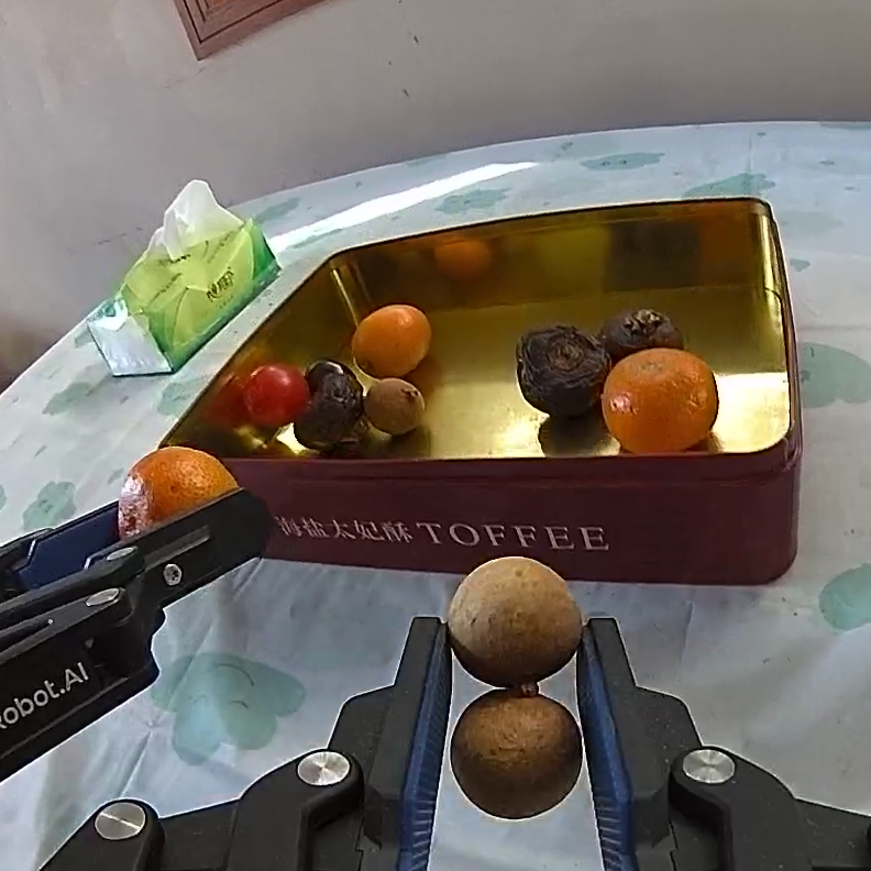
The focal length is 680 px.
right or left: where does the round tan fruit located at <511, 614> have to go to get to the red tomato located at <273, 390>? left
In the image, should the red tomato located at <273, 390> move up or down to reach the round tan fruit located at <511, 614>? down
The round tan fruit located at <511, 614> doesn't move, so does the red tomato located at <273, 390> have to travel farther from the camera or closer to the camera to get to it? closer
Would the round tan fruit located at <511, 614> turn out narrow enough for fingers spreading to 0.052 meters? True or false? true
